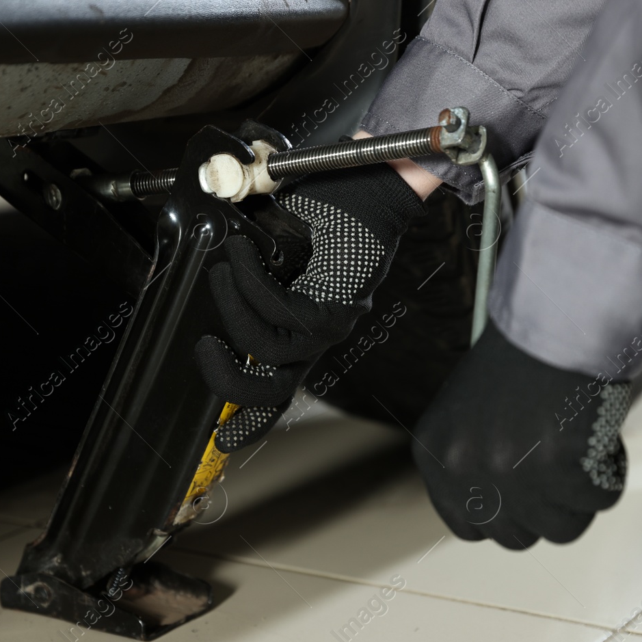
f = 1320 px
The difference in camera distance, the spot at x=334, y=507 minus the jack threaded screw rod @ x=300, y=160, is 32.0 cm.
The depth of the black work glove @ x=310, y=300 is 81.0 cm.
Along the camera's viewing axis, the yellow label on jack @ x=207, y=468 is 87.1 cm out.
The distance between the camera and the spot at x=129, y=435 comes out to 86.2 cm.
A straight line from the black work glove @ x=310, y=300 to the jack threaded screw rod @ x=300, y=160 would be 8.6 cm long.
